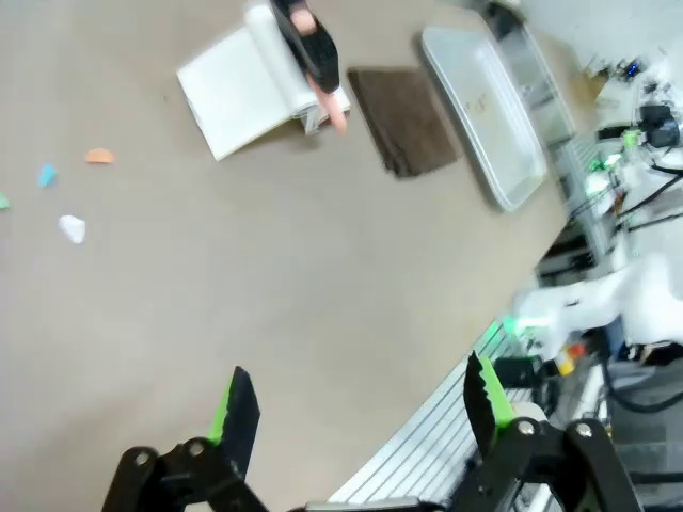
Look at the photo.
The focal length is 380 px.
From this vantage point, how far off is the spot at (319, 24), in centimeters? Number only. 23.9
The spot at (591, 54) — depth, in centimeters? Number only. 264.3
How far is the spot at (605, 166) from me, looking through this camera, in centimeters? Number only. 182.5
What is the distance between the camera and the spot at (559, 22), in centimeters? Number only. 268.9
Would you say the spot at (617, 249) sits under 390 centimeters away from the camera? Yes
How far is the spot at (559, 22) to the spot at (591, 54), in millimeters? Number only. 431
